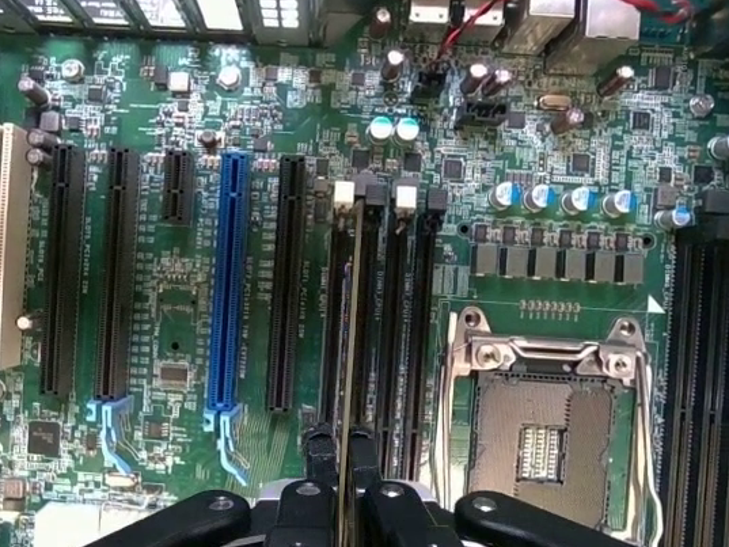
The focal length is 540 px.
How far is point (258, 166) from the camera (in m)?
0.195
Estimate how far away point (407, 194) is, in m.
0.175
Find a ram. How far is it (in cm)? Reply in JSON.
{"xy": [349, 318], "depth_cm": 18.8}
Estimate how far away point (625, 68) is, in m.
0.179
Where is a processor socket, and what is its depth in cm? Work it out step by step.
Pixel: (542, 429)
Edge pixels: (440, 398), (650, 435)
Apparent span = √((650 - 440)² + (435 - 398)²) = 213 px
True span ≈ 7.5 cm
Distance = focal length × true span / apparent span = 540 × 7.5 / 213 = 19.0 cm
